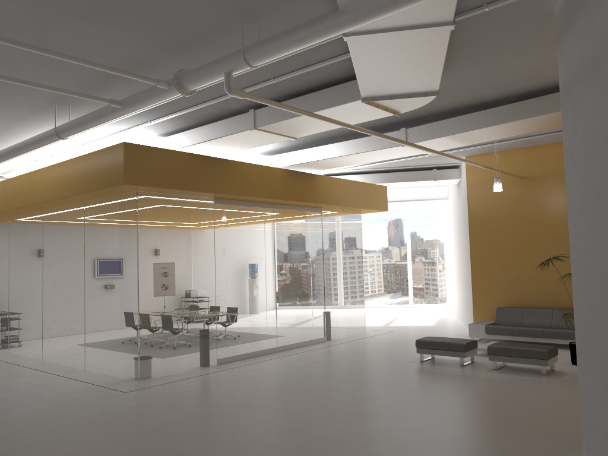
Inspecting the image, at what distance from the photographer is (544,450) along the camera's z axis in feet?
17.2

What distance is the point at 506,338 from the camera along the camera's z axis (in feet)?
37.9

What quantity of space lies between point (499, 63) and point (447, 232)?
43.1ft

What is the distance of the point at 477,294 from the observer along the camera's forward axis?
42.9 feet

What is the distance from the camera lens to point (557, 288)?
11.9 m

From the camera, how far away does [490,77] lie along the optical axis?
7.52m

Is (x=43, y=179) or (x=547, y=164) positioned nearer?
(x=43, y=179)

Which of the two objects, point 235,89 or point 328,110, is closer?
point 235,89

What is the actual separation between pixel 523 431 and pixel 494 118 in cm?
485

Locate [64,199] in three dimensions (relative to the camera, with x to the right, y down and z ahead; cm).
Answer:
(-454, -55, 998)

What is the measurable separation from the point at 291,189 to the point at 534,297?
6.16 m

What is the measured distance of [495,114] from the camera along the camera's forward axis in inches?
334

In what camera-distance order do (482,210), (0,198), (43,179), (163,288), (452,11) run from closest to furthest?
(452,11) < (163,288) < (43,179) < (0,198) < (482,210)

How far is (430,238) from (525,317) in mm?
9556

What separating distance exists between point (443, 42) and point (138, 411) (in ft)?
19.6

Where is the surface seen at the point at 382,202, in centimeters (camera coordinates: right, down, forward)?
(214, -69, 1432)

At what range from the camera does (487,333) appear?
464 inches

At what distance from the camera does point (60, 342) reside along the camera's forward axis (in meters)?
10.9

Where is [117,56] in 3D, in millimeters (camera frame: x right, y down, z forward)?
(-2245, -2073, 6350)

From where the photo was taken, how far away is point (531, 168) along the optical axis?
12310 millimetres

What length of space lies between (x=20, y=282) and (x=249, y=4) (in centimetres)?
996

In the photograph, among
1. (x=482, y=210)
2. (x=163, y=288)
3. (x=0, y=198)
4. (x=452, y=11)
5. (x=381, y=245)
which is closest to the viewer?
(x=452, y=11)

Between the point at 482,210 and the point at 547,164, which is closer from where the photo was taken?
the point at 547,164
